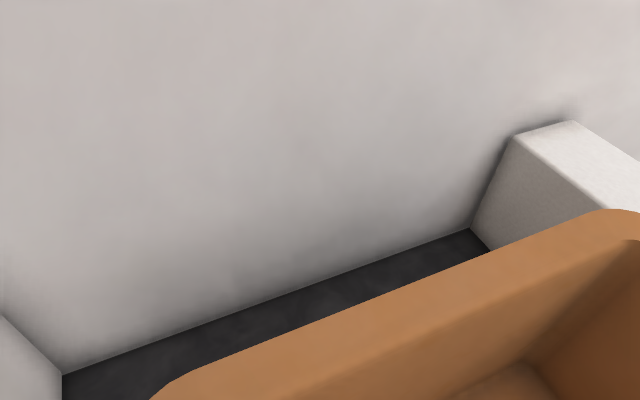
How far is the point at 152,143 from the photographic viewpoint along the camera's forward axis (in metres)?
0.30

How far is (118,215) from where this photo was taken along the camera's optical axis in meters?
0.34

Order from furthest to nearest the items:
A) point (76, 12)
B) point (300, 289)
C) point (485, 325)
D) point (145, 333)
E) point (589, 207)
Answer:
point (300, 289) > point (145, 333) > point (589, 207) > point (485, 325) > point (76, 12)

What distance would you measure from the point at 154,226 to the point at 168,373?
19.5 centimetres

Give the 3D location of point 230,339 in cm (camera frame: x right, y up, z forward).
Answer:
(-10.9, -17.0, 47.9)

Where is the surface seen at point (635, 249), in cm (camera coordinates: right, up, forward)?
(24.5, -3.8, 30.6)

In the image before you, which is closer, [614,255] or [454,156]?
[614,255]

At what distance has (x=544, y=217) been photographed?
0.49 meters

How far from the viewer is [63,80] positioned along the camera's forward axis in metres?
0.25

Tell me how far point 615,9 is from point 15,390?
69.9 centimetres

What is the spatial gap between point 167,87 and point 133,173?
8.0 cm

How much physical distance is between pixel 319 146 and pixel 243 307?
255 millimetres

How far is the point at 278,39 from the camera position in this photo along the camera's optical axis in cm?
29.2

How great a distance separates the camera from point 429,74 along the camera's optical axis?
1.244 feet

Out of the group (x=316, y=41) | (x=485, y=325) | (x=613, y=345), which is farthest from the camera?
(x=613, y=345)

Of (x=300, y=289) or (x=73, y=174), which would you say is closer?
(x=73, y=174)

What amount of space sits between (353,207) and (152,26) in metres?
0.29

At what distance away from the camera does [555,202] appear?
18.38 inches

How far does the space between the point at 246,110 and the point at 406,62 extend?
0.500 ft

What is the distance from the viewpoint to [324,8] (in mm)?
291

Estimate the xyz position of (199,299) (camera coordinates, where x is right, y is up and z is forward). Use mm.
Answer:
(-142, -117, 463)

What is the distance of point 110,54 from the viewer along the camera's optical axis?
0.25 meters

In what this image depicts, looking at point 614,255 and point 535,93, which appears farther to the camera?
point 535,93
